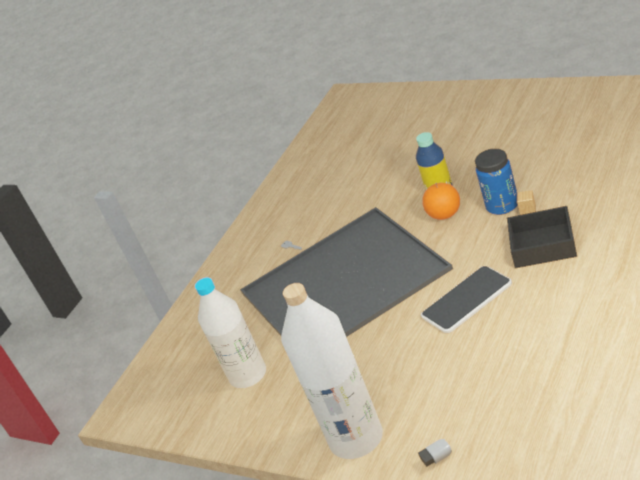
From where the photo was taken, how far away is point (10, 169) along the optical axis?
4.76 metres

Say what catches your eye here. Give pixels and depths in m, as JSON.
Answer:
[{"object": "phone", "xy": [466, 299], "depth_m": 1.816}, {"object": "bottle", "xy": [229, 336], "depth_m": 1.756}]

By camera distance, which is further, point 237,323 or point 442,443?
point 237,323

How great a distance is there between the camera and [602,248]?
1.82 m

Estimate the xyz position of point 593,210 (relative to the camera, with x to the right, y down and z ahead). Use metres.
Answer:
(0.490, -0.053, 1.909)

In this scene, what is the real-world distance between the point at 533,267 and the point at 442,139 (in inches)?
19.11

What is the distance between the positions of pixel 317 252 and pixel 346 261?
7.6 centimetres

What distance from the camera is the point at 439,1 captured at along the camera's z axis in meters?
4.76

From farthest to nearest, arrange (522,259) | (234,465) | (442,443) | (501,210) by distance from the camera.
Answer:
(501,210), (522,259), (234,465), (442,443)

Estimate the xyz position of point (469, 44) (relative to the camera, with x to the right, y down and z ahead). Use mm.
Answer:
(614, -803, 4379)

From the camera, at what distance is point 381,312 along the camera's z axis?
73.26 inches

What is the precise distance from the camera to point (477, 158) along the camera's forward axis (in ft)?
6.37

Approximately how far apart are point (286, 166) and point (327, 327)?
2.933 ft

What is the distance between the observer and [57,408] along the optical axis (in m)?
3.37

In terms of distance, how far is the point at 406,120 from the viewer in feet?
7.67

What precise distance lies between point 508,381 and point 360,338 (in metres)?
0.29

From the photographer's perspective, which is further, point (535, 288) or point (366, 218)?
point (366, 218)

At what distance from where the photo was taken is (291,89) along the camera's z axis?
454.4cm
